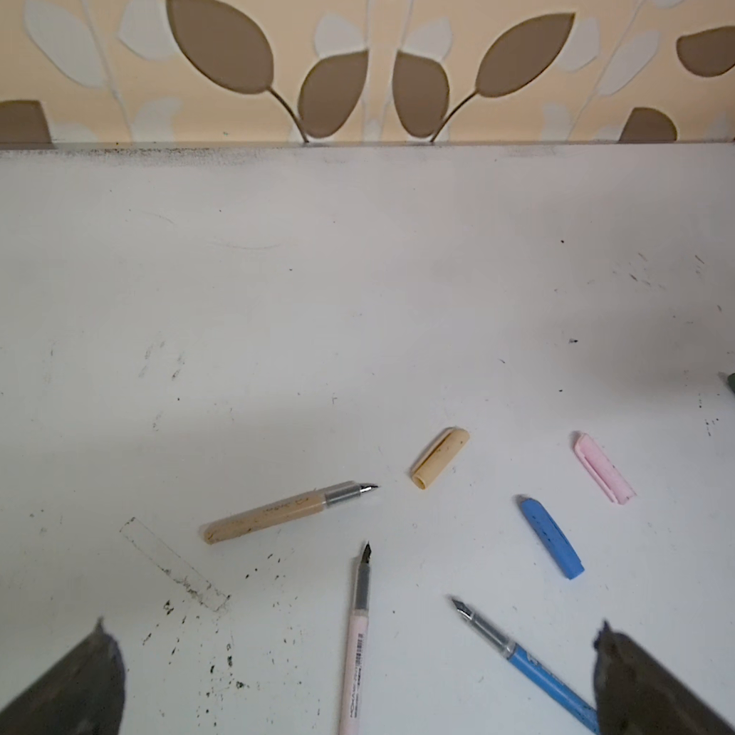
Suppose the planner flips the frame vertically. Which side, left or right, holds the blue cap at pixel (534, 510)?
Right.
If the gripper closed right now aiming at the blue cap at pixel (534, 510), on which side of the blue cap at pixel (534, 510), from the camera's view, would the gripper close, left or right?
Left.
